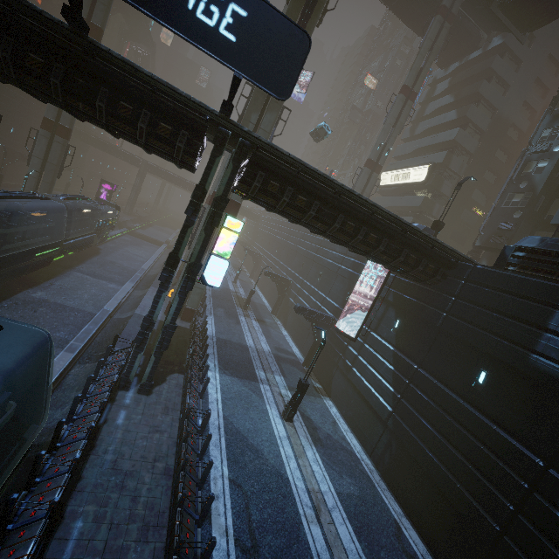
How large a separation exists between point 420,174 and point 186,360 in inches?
1463

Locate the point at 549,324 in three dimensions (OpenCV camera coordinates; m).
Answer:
(10.19, 1.70, 10.54)

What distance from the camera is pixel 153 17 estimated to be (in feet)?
24.0

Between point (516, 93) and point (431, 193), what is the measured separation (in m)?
15.9

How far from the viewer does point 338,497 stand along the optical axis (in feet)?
39.9

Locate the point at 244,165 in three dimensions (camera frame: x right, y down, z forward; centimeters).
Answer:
(-144, -477, 1170)

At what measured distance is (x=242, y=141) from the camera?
440 inches

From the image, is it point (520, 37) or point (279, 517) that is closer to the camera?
point (279, 517)

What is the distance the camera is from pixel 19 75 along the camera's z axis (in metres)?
8.96

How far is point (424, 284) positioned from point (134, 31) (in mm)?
85811

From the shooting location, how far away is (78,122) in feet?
186

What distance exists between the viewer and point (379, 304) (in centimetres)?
1950

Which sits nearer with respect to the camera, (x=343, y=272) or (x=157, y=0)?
(x=157, y=0)

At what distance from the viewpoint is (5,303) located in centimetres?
1658

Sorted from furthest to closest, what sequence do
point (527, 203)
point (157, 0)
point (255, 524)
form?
1. point (527, 203)
2. point (255, 524)
3. point (157, 0)

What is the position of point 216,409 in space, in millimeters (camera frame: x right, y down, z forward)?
(-3197, 6548, 14109)

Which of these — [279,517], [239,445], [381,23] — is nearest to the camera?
[279,517]

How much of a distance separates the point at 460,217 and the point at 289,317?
27.9m

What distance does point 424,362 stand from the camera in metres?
14.8

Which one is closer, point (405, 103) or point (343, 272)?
point (343, 272)

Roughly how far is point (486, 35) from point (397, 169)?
1731 cm

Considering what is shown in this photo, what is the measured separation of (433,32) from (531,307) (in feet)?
120

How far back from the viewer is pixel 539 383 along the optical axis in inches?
408
